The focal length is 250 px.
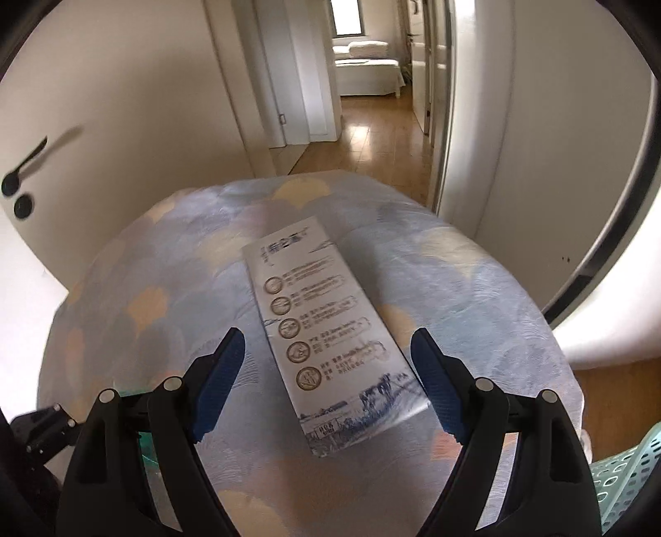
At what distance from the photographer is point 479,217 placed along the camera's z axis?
0.912 meters

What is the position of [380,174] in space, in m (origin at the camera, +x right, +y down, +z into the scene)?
(0.335, -0.634, 1.628)

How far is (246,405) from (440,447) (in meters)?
0.116

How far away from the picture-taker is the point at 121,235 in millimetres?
273

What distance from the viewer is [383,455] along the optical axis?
0.350 feet

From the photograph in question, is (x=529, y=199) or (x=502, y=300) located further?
(x=529, y=199)

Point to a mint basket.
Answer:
[620,475]

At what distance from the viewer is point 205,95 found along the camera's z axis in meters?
0.613

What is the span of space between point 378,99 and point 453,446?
3.559 m

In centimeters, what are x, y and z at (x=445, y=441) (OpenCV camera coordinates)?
(6.2, 9.6, 10.5)

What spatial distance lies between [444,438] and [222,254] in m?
0.214

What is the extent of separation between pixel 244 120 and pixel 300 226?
38.06 inches

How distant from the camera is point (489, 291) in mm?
152

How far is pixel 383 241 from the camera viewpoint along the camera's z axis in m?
0.189

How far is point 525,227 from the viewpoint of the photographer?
521mm

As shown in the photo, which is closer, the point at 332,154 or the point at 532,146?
the point at 532,146

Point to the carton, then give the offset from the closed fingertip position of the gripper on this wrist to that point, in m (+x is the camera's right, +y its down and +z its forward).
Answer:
(326,326), offset (-0.003, -0.008, -0.008)

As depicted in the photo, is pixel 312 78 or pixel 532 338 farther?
pixel 312 78

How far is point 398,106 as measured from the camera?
8.301 ft
